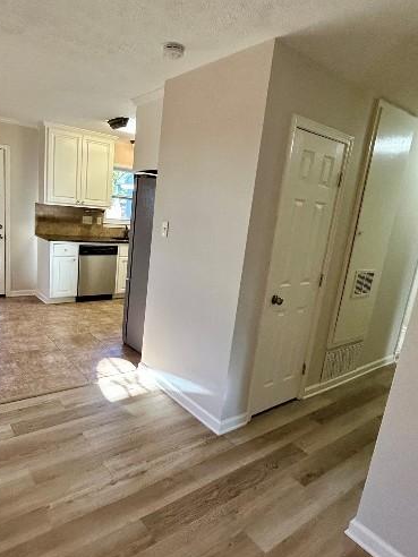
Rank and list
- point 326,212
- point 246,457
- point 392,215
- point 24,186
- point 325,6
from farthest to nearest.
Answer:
point 24,186, point 392,215, point 326,212, point 246,457, point 325,6

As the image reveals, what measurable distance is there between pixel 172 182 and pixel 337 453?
2204mm

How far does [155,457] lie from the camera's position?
2040 millimetres

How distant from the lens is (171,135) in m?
2.61

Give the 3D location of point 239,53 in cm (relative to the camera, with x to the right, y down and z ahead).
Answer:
(16, -133, 213)

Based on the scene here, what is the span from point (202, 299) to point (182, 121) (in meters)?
1.29

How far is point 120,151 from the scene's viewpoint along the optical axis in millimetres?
5330

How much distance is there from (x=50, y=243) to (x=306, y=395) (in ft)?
11.9

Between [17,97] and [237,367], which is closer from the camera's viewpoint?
[237,367]

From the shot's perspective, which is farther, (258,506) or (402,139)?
(402,139)

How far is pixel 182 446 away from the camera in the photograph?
218 centimetres

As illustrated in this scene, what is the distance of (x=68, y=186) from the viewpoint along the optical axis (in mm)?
4633

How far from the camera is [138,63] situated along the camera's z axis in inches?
92.8

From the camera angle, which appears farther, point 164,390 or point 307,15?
point 164,390

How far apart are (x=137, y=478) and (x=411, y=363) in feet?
4.90

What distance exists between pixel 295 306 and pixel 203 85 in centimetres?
167

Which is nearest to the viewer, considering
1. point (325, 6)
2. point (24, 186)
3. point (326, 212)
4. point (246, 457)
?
point (325, 6)

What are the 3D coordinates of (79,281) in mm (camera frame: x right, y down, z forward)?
(-1908, 46, 4804)

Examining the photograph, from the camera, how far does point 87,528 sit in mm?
1512

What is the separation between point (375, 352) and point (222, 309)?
2.28 meters

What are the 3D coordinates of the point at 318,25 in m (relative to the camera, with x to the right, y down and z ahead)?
(0.52, -1.25, 1.84)

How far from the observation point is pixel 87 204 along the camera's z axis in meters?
4.90

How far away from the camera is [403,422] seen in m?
1.63
